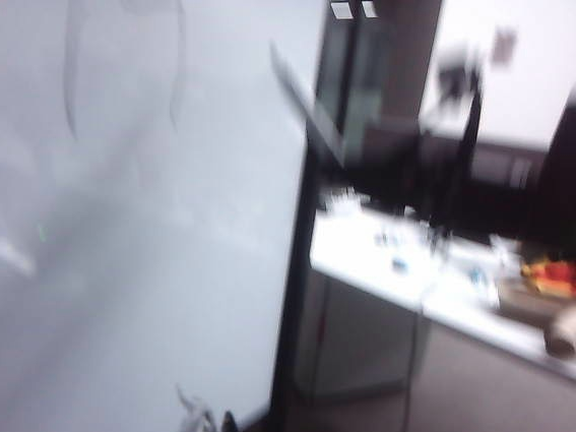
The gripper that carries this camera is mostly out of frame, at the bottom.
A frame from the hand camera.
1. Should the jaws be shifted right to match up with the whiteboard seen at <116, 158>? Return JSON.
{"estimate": false}
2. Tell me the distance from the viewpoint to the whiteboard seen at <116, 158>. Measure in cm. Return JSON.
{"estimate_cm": 40.4}
